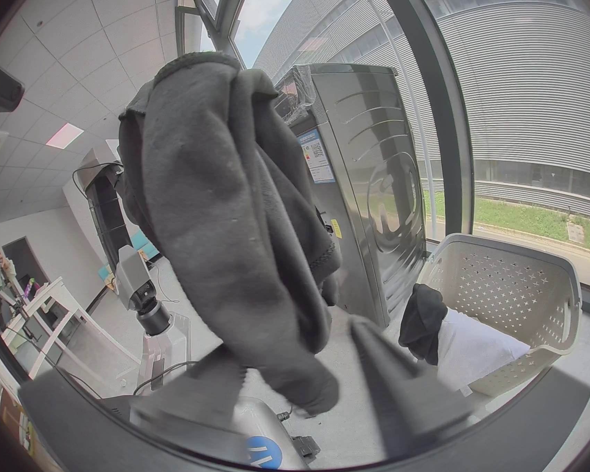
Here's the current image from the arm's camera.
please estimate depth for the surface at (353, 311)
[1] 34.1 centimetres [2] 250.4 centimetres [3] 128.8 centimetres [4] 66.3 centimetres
[4]
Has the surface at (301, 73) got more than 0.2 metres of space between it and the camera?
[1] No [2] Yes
[2]
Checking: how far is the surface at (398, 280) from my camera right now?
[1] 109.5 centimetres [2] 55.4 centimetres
[2]
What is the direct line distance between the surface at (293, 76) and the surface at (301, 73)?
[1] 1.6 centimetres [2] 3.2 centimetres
[1]
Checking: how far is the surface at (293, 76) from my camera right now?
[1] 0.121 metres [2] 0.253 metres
[2]
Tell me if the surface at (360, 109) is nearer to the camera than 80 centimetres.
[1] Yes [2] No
[1]
